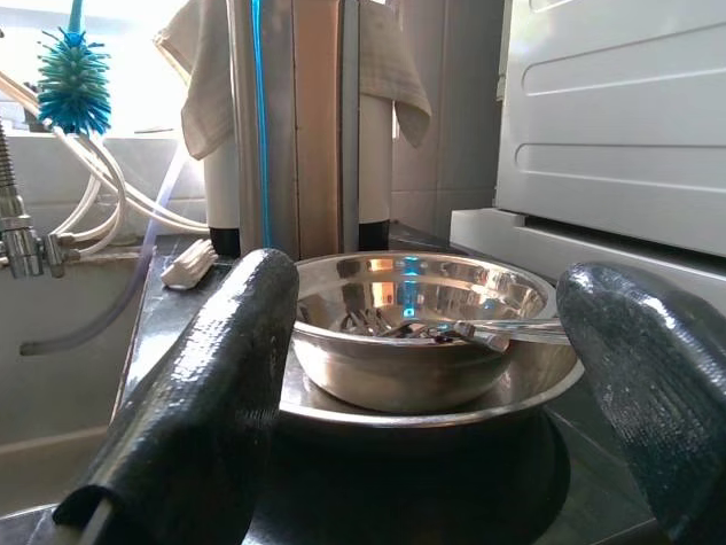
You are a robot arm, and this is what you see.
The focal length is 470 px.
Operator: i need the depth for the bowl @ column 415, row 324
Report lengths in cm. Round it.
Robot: 26 cm, roughly.
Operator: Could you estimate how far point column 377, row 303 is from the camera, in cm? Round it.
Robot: About 28 cm from the camera.
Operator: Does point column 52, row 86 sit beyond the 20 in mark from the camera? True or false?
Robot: false
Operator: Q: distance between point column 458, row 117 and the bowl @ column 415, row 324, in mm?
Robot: I'd say 526 mm.
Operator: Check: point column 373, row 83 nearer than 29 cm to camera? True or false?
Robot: false
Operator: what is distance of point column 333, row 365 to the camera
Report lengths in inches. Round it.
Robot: Looks like 8 in.
